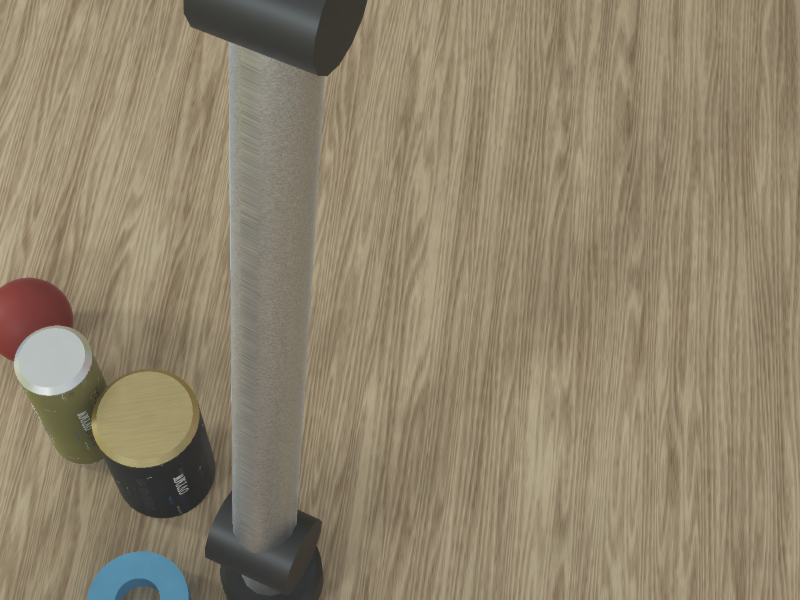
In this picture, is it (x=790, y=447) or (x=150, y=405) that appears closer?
(x=150, y=405)

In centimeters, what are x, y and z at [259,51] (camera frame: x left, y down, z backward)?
(5.8, -10.2, -58.2)

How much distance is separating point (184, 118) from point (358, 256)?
20.5 centimetres

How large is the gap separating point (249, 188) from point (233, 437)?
22.6 centimetres

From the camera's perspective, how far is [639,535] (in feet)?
3.431

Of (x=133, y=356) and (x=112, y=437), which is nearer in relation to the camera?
(x=112, y=437)

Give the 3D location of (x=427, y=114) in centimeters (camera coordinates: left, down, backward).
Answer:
(-2.4, -16.1, -122.5)

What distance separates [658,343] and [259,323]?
1.581 feet

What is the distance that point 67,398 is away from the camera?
37.96 inches

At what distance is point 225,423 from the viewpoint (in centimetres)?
108.7

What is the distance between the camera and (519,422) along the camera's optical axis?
108.8cm

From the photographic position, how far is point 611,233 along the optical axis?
116.9 cm

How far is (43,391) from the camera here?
95.4cm

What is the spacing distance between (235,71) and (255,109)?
0.018 metres

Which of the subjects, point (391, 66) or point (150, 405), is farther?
point (391, 66)

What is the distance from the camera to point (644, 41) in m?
1.264

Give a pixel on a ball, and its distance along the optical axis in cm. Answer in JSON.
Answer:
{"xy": [29, 311], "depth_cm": 105.9}

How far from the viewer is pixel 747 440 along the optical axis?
1.082 metres
